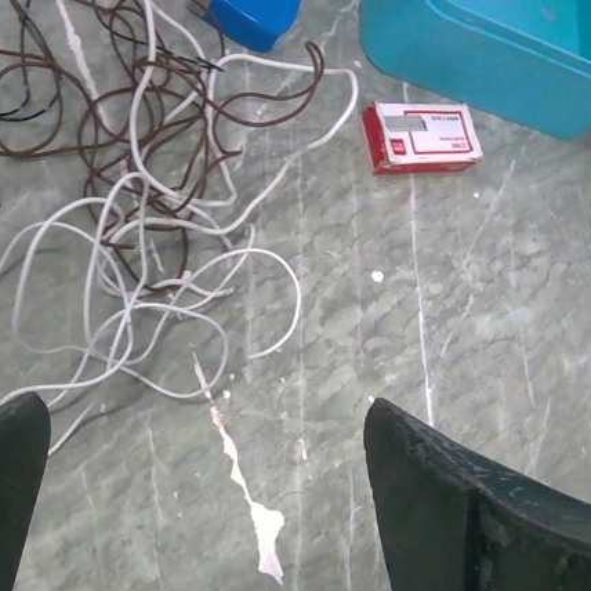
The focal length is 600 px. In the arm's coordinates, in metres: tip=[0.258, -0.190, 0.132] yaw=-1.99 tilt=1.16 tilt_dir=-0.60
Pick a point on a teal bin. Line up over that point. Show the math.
Teal bin: pixel (554, 62)
Going straight down, the gripper lands at: (110, 437)
Offset right in the picture ≈ 0.230 m
Offset up in the picture ≈ 0.215 m
Picture right, in the arm's axes = (cos(yaw), sin(yaw)) = (cos(-1.99), sin(-1.99)) = (-0.407, -0.913)
Picture up, in the arm's axes = (-sin(yaw), cos(yaw)) = (0.913, -0.407)
Move = offset right × picture right + offset up × picture up = 0.230 × (-0.407, -0.913) + 0.215 × (0.913, -0.407) = (0.103, -0.297) m
New position = tip + move = (0.258, -0.190) + (0.103, -0.297) = (0.361, -0.487) m
Length of the move = √(0.103² + (-0.297)²) = 0.314 m
Lined up already (within 0.02 m)? 0.314 ≥ 0.02, so no
